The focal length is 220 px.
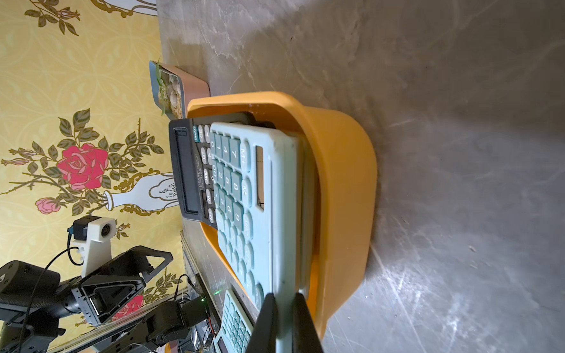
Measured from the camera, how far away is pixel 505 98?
101 millimetres

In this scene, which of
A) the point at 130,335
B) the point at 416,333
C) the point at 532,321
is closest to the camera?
the point at 532,321

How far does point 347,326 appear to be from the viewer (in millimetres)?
197

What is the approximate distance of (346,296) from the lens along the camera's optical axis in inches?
5.74

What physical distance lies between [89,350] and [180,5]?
999 mm

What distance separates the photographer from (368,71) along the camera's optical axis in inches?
5.90

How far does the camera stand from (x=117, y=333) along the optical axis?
0.75 m

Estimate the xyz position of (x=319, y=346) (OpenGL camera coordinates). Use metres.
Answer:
(0.011, -0.049, -0.065)

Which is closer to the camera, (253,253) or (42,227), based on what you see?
(253,253)

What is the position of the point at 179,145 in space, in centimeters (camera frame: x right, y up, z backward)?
(-12.2, 3.4, -25.5)

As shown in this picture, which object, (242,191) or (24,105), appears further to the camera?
(24,105)

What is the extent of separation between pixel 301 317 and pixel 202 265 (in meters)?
0.61

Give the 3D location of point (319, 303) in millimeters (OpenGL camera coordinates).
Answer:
(20, -66, -119)

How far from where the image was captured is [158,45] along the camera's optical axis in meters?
0.63

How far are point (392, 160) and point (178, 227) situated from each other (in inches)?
34.52

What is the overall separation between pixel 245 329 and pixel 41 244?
681 mm

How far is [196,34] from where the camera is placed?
1.281 ft

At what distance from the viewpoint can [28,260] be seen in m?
0.60

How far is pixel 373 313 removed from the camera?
0.17 metres

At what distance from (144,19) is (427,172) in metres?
0.77

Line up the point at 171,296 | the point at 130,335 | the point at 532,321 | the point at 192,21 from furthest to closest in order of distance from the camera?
the point at 171,296 > the point at 130,335 > the point at 192,21 > the point at 532,321

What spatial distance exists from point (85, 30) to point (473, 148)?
2.613ft
